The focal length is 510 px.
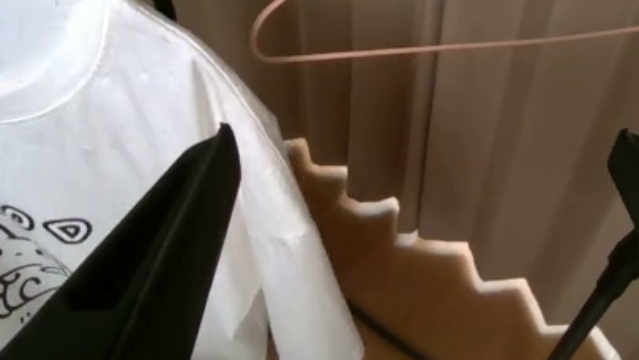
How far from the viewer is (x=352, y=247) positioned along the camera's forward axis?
1.470 meters

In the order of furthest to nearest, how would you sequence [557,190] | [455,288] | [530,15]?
1. [455,288]
2. [557,190]
3. [530,15]

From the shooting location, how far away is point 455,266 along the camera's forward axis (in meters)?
1.398

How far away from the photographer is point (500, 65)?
88.9cm

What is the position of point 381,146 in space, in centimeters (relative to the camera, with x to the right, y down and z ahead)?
(16.5, -8.7, 130.5)

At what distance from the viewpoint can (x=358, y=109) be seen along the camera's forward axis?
127.0 cm

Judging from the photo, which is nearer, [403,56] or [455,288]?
[403,56]

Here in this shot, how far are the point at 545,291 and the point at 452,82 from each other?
61.4cm

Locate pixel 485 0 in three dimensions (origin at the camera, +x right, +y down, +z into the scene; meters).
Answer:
(0.284, -0.305, 0.828)

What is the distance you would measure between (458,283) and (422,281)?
100 mm

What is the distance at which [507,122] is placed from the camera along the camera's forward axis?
3.159ft

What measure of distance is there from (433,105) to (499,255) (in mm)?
461

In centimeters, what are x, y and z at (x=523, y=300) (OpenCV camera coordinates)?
(55.1, 32.7, 130.6)

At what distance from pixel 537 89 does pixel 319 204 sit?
2.756ft

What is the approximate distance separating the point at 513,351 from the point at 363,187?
1.995 ft

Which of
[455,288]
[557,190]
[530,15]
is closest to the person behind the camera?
[530,15]

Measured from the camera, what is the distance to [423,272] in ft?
4.579

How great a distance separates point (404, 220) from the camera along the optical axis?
1414 millimetres

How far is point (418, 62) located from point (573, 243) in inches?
20.49

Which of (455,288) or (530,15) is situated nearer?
(530,15)

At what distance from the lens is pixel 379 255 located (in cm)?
144.2

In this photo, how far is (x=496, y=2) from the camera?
0.816m
